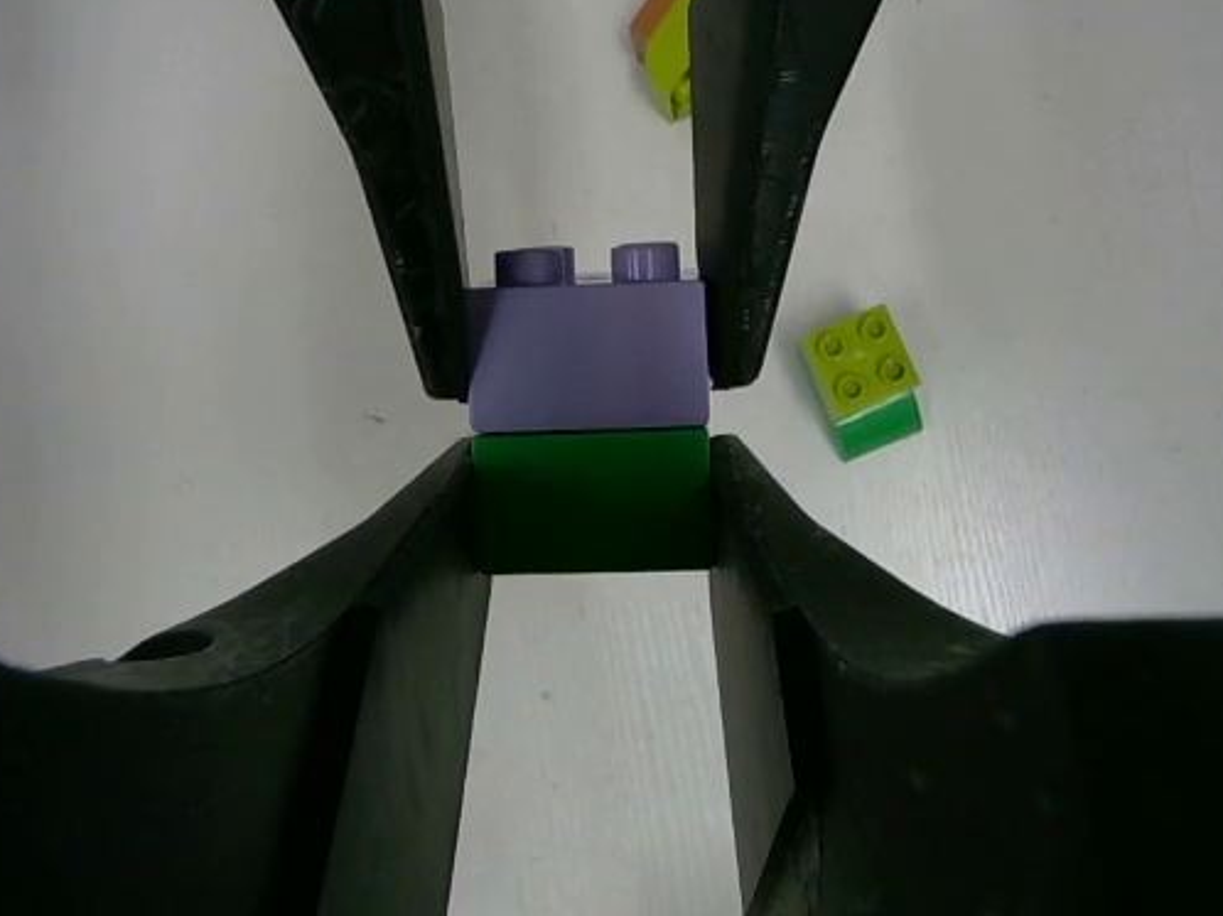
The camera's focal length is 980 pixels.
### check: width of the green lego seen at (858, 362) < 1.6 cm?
no

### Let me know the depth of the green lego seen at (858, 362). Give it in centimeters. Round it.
34 cm

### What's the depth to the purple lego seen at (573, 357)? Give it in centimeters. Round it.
13 cm

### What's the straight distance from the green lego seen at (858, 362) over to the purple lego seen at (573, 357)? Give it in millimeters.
231 mm

